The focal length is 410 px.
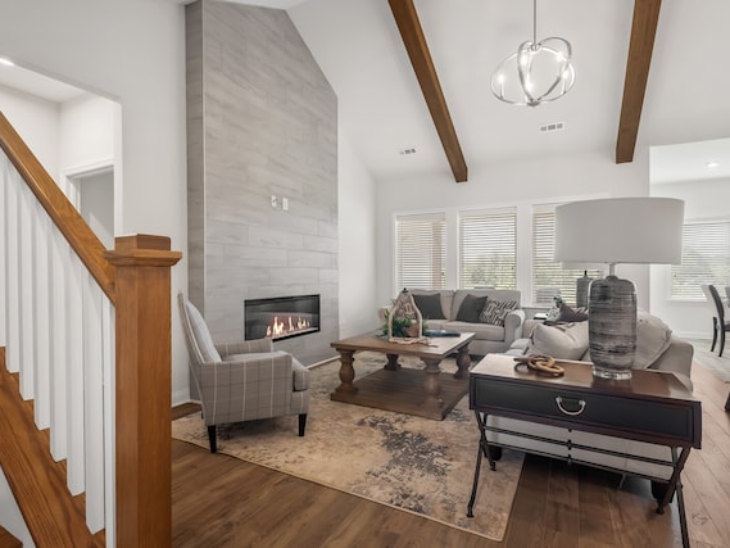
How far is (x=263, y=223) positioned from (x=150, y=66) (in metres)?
1.62

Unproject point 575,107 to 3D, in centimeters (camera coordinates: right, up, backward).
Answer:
(255, 202, -493)

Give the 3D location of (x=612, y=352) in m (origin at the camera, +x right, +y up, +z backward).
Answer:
(1.13, -0.36, -1.86)

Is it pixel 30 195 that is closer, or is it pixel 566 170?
pixel 30 195

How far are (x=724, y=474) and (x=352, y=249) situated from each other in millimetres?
4700

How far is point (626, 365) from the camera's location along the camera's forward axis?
187cm

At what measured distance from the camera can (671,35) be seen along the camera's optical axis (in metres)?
4.07

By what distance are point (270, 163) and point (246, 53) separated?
1054 millimetres

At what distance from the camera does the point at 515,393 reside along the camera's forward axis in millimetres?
1902

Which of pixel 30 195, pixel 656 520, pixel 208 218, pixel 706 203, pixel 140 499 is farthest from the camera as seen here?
pixel 706 203

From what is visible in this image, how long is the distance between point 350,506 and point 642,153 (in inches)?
222

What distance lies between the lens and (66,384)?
1.11 m

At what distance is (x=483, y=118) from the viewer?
5.37 metres

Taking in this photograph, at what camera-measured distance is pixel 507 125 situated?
212 inches

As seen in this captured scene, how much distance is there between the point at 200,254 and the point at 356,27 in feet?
10.3

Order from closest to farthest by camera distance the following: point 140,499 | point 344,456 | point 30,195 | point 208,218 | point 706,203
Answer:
point 140,499, point 30,195, point 344,456, point 208,218, point 706,203

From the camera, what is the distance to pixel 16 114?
4065 millimetres

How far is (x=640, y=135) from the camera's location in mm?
5169

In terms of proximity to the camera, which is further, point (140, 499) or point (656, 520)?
point (656, 520)

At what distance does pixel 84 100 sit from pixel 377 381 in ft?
13.8

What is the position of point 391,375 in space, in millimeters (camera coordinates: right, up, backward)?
(287, -1077, -4318)

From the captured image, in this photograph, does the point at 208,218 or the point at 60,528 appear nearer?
the point at 60,528

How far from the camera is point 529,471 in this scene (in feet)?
7.68
